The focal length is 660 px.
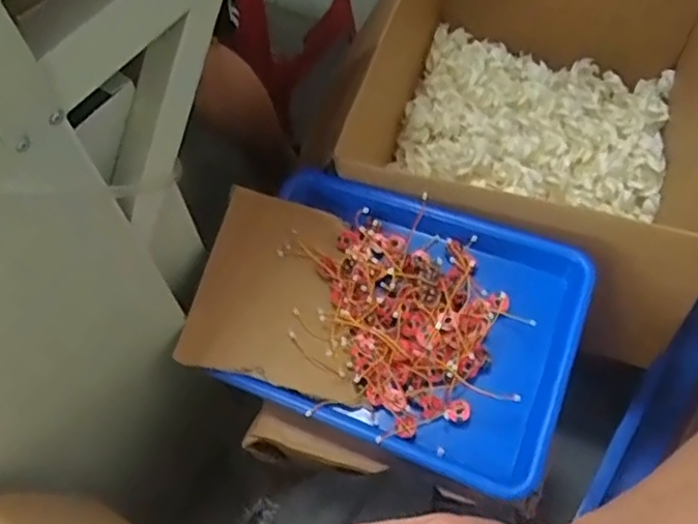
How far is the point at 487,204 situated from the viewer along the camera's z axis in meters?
0.675

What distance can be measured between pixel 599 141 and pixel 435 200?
494 millimetres

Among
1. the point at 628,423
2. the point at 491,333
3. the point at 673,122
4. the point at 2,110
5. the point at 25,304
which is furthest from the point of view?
the point at 673,122

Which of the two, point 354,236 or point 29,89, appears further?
point 354,236

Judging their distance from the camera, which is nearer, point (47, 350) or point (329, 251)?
point (47, 350)

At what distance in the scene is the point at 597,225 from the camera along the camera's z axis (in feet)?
2.173

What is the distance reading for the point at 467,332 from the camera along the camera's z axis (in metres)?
0.631

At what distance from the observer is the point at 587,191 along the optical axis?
1.025 metres

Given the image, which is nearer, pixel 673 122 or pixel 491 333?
pixel 491 333

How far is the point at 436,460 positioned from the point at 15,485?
376 millimetres

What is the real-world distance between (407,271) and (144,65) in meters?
0.310

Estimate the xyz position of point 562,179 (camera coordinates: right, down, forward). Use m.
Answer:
(0.333, -0.128, 1.032)

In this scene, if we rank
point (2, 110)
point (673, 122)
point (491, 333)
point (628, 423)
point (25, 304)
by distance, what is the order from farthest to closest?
point (673, 122) → point (628, 423) → point (491, 333) → point (25, 304) → point (2, 110)

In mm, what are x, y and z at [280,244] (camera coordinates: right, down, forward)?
(-70, -17, 673)

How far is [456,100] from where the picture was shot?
3.398 ft

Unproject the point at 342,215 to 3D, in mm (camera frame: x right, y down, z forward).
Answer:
(-7, -49, 711)

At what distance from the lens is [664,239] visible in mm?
647

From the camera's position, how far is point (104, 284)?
595 millimetres

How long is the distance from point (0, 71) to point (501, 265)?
49.0 cm

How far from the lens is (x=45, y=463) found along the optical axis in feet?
1.977

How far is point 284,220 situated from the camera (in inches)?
27.09

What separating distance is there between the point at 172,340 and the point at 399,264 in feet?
0.758

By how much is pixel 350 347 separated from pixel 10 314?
0.995 feet
